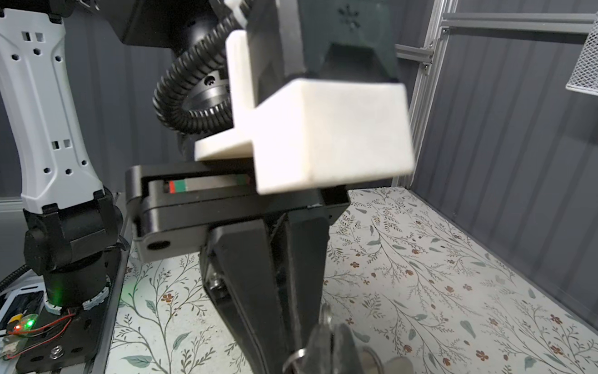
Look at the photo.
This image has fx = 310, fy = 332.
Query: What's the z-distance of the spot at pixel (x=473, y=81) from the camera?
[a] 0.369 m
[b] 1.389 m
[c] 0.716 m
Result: [c]
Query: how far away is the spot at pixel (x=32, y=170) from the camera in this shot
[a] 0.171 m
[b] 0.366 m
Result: [b]
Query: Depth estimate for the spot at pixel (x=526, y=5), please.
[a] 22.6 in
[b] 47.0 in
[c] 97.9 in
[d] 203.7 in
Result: [a]
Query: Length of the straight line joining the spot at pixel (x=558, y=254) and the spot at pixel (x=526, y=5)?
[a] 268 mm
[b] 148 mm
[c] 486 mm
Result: [c]
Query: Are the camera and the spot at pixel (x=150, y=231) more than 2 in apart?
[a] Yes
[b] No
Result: [a]
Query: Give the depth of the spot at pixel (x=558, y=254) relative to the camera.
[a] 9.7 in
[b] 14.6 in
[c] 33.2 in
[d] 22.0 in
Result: [d]
